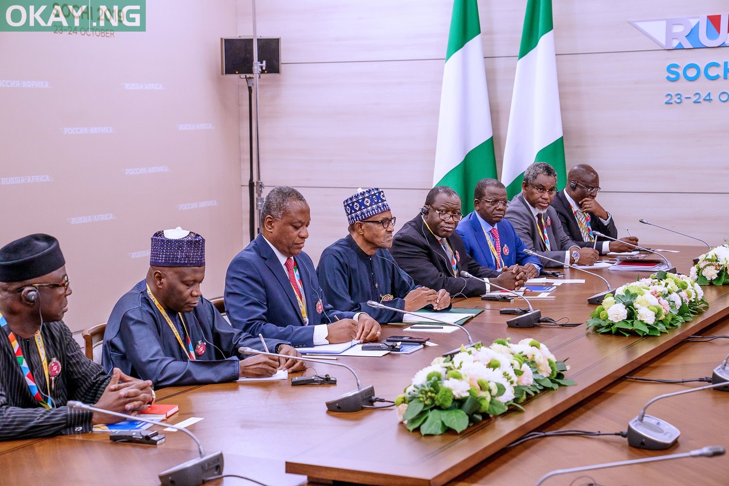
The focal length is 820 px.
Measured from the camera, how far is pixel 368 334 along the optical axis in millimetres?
3244

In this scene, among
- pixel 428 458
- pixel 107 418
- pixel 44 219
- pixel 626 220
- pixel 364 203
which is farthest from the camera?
pixel 626 220

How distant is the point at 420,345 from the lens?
124 inches

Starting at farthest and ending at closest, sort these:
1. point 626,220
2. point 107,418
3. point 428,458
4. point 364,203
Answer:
1. point 626,220
2. point 364,203
3. point 107,418
4. point 428,458

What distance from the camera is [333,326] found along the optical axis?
325cm

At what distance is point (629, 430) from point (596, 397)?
46 centimetres

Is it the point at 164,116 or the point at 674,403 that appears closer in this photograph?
the point at 674,403

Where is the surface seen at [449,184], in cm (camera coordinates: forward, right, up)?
(671, 70, 48)

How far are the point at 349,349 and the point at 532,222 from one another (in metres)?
3.02

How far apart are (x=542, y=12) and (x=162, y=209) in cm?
349

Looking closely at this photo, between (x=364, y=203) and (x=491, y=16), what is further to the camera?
(x=491, y=16)

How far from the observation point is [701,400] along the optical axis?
2477mm

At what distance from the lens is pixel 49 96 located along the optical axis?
5734 mm

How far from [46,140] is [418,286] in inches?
123

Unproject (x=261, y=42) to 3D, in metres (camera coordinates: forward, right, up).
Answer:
(7.11, -0.90, 1.75)

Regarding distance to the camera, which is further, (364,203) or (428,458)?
(364,203)

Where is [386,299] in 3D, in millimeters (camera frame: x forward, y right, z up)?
(4047, 107, -279)

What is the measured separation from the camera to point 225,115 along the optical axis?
7.56 m

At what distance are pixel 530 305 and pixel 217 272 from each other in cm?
430

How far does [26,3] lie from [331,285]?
327cm

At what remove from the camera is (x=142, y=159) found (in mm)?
6555

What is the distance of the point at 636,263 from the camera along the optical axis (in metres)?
5.29

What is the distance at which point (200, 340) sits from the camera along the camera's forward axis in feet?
9.84
